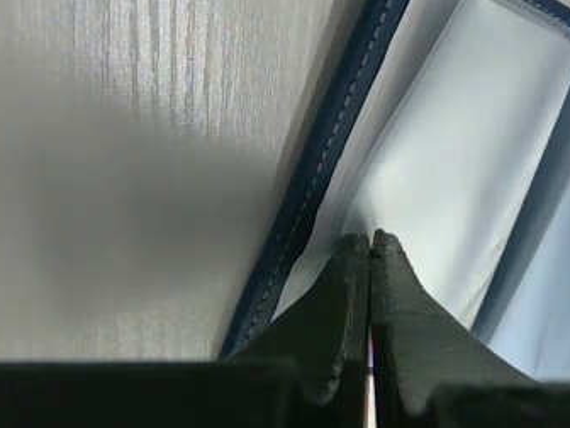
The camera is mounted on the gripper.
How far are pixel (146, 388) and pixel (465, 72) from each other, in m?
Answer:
0.125
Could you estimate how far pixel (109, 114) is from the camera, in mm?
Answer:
113
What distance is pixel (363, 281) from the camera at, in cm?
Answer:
11.3
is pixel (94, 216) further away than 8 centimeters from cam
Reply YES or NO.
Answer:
YES
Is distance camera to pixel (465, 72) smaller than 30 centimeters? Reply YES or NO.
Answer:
YES
